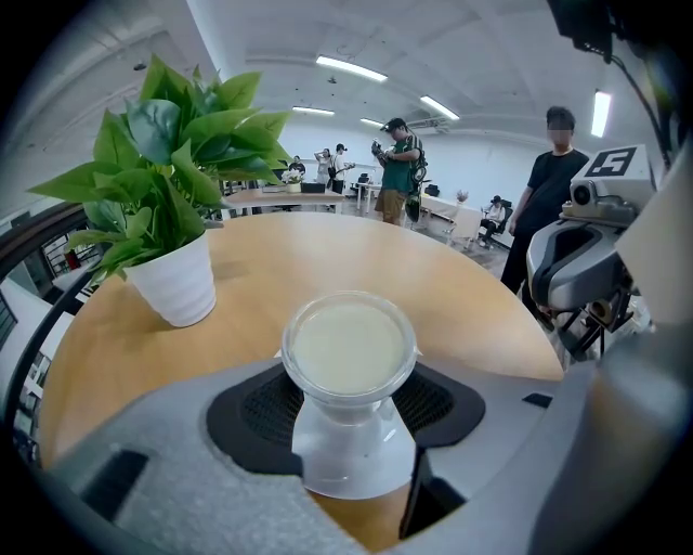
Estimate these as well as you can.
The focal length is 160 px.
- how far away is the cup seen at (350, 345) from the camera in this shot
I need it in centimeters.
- The scene depth at the cup seen at (350, 345) is 6.7 centimetres.
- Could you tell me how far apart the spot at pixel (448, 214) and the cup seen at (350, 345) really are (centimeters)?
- The vector from the spot at pixel (448, 214) to the cup seen at (350, 345) has a length of 291.7 centimetres.
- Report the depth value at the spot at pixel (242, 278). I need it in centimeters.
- The spot at pixel (242, 278) is at a depth of 24.5 centimetres.
